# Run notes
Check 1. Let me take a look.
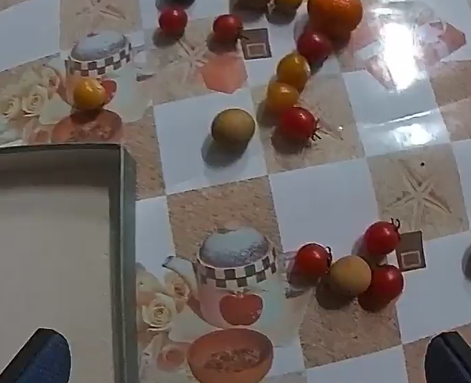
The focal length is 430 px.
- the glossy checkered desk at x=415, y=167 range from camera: 27.2cm
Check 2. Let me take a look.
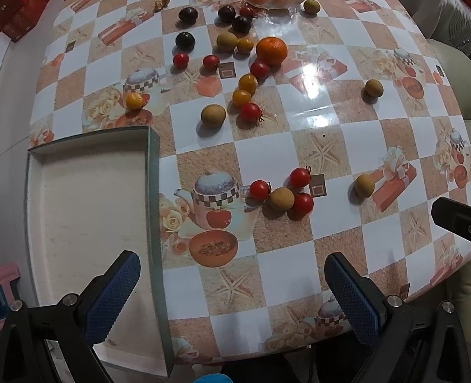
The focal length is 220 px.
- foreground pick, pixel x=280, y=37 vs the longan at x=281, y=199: The longan at x=281, y=199
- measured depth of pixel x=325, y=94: 24.7cm
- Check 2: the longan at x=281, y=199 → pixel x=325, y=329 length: 17.4cm
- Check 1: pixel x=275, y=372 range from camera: 25.1cm
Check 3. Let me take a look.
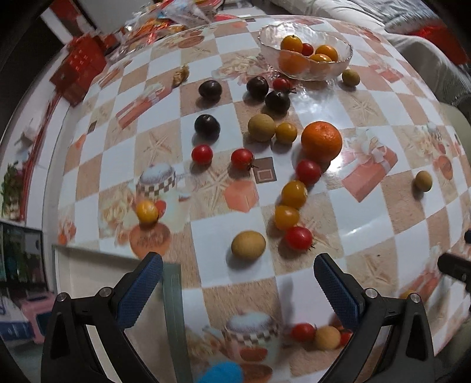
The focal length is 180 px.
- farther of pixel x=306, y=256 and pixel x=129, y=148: Pixel x=129, y=148
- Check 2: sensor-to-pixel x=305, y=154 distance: 24.2cm
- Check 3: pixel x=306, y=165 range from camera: 14.4cm
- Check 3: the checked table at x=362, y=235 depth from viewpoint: 14.0cm
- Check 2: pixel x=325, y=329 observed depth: 21.9cm
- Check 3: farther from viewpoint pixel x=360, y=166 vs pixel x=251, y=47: Pixel x=251, y=47
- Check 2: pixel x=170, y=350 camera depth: 21.3cm
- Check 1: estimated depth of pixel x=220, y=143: 26.8cm
